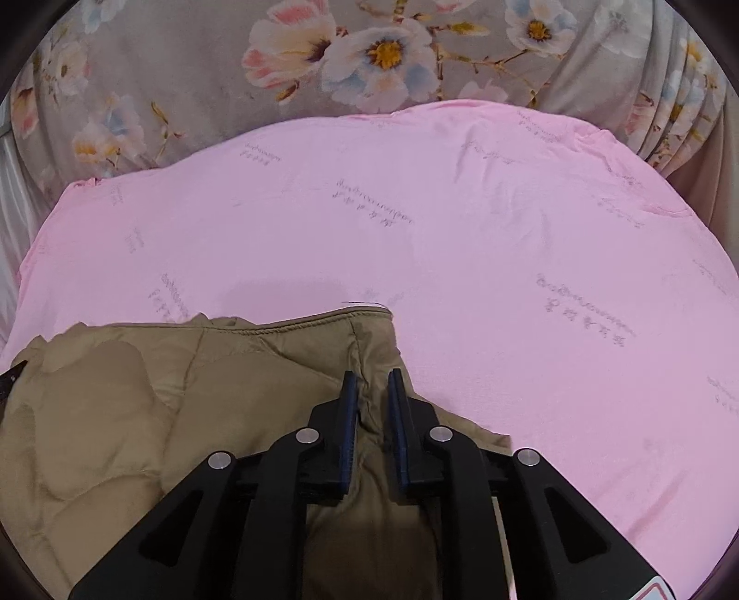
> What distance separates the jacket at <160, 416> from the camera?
5.4 inches
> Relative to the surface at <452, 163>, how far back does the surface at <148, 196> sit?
2.0 inches
